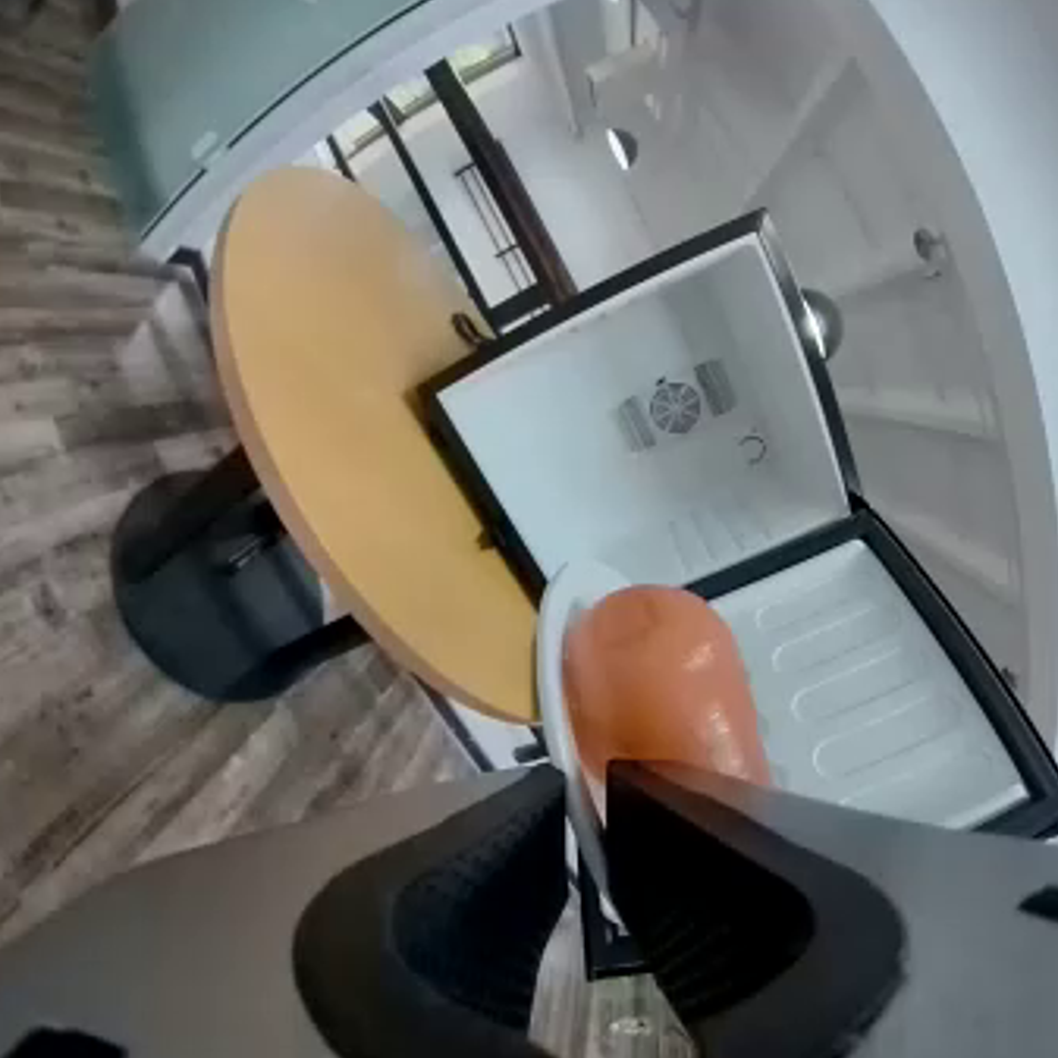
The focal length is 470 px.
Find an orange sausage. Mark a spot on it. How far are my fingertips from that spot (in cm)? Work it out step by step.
Where the fingertips would meet: pixel (614, 748), depth ≈ 11.0 cm
Orange sausage: pixel (654, 670), depth ≈ 10.8 cm
Forward = object depth - fingertip depth = 10.8 - 11.0 = -0.2 cm
Right of the fingertips ≈ 0.9 cm
Down from the fingertips ≈ -2.1 cm
Total distance = sqrt(forward^2 + right^2 + down^2) = sqrt((-0.2)^2 + 0.9^2 + (-2.1)^2) = 2.3 cm
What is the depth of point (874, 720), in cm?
40.3
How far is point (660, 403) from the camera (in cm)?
75.0
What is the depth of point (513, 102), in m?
3.515
